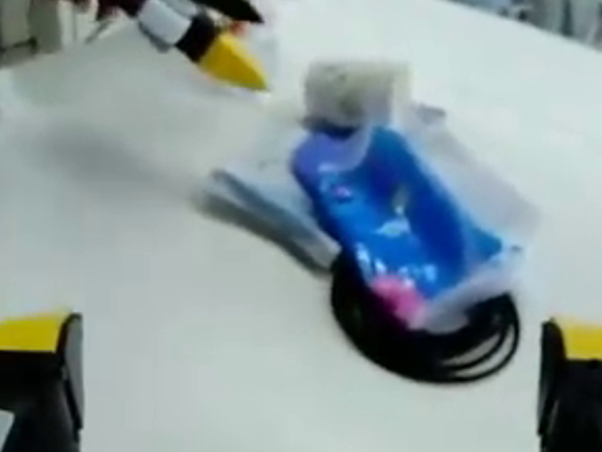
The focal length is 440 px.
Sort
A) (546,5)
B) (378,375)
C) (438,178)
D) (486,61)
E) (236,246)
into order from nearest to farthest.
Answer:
(378,375) → (438,178) → (236,246) → (486,61) → (546,5)

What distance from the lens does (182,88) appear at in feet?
1.472

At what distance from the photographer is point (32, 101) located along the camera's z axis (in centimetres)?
39.9

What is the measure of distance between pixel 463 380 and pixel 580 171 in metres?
0.294

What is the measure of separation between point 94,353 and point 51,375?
14.2 cm

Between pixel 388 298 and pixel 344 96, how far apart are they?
7.40 inches

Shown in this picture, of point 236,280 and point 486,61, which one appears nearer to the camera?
point 236,280

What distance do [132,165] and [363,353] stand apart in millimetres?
230

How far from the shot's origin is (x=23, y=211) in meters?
0.276

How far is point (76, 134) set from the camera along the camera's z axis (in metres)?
0.360

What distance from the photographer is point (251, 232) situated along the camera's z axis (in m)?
0.293

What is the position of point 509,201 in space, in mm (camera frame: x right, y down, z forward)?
(116, -10, 227)

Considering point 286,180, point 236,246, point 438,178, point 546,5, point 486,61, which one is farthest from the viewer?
point 546,5

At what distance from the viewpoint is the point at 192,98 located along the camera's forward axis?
17.11 inches

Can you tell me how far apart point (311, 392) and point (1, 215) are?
24.4 centimetres

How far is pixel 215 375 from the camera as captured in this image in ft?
0.690

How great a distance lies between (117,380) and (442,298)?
0.553 ft

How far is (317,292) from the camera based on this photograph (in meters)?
0.259

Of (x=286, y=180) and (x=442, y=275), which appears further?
(x=286, y=180)

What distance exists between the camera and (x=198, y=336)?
227 millimetres

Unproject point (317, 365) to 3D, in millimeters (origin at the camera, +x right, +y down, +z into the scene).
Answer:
(8, 73, 221)

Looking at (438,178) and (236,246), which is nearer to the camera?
(438,178)

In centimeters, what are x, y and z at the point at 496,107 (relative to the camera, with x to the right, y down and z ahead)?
(24.1, -13.6, 48.8)
